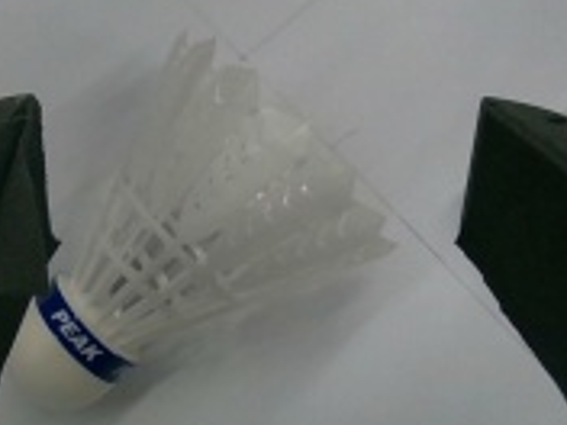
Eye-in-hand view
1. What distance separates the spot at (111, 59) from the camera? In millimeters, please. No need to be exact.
around 175 millimetres
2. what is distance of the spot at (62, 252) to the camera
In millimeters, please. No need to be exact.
around 161 millimetres
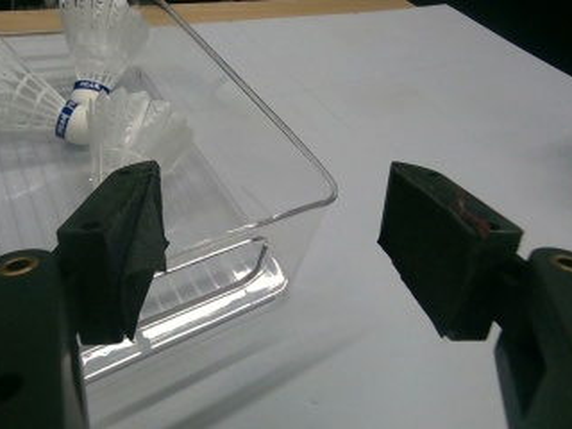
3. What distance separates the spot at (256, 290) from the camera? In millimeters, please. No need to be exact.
around 208 millimetres
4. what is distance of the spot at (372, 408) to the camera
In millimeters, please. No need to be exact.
around 182 millimetres
